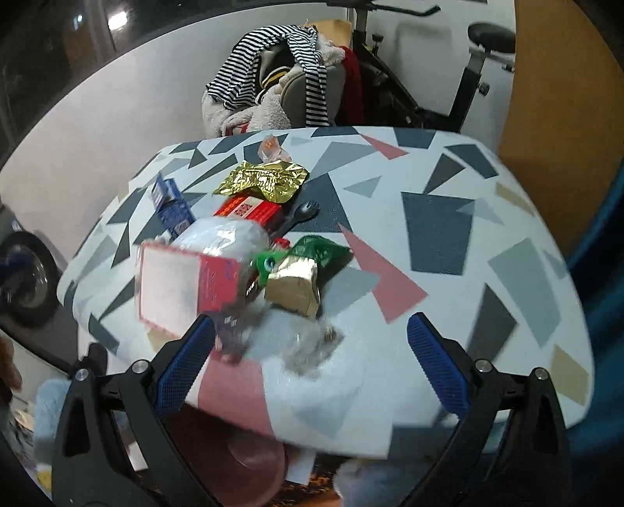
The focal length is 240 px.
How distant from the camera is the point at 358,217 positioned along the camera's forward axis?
304 millimetres

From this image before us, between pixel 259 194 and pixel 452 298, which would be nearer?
pixel 452 298

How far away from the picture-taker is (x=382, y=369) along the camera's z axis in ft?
0.597

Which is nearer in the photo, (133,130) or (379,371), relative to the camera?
(379,371)

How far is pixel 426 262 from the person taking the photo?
9.57 inches

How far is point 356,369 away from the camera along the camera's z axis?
0.186 metres

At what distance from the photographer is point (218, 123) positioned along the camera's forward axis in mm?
839

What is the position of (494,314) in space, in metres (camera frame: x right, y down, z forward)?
(0.186, 0.066, 0.186)

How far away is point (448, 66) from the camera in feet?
2.408

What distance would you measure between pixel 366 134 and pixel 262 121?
36.6 centimetres

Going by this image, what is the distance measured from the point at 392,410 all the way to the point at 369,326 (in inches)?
3.24

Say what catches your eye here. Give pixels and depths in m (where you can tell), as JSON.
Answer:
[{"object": "red box", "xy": [249, 208], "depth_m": 0.314}, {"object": "black spork", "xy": [304, 210], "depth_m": 0.314}, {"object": "wheel", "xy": [27, 273]}, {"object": "gold foil wrapper", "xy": [265, 181], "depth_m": 0.345}]

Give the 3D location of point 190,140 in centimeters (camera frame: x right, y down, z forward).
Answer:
(-62.9, -56.9, 103.7)

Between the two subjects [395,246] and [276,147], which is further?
[276,147]

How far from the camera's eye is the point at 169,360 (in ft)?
0.232

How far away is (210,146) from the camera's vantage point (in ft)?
1.859

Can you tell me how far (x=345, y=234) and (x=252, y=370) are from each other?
7.30 inches

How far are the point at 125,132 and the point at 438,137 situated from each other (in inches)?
50.21
